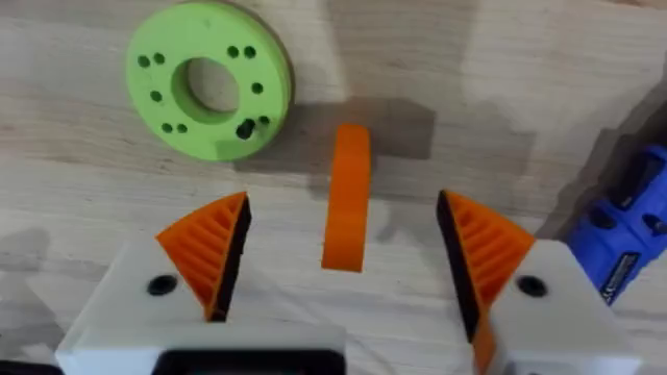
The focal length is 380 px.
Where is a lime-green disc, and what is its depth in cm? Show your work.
Position in the image: (198, 30)
Opposite edges: (127, 81), (291, 81)
Size in pixels = 291 − 127 = 164 px
True size ≈ 9.0 cm
Distance from the camera = focal length × true size / size in pixels = 380 × 9.0 / 164 = 20.9 cm
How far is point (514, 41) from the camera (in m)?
0.207
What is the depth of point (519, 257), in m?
0.130
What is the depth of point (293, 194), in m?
0.265
